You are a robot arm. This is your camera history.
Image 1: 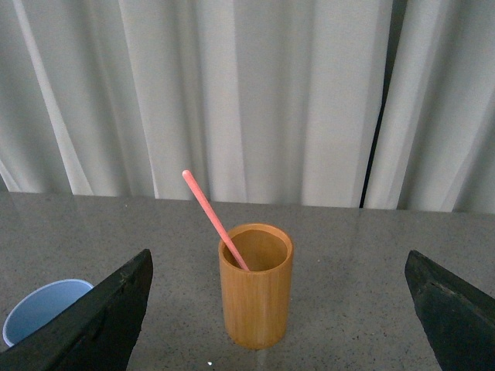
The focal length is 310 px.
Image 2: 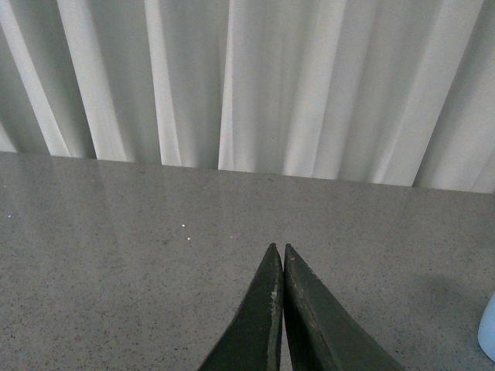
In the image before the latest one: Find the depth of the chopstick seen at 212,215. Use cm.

32.0 centimetres

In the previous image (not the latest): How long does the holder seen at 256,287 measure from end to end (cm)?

14.8 centimetres

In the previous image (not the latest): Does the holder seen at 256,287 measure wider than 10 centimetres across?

no

